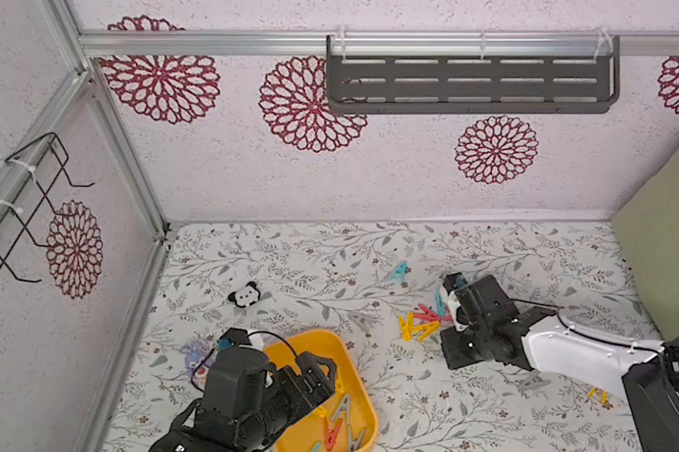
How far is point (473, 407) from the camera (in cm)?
96.7
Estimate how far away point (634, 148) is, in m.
1.15
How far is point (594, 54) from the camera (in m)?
0.95
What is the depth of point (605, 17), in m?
0.94
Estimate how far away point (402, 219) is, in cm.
125.8
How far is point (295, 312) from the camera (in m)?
1.09
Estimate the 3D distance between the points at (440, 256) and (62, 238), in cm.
69.6
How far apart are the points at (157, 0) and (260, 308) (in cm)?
55.5
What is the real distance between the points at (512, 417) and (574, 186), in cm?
54.4
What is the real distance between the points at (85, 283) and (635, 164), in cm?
109.8
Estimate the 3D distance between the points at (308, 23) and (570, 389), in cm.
77.2
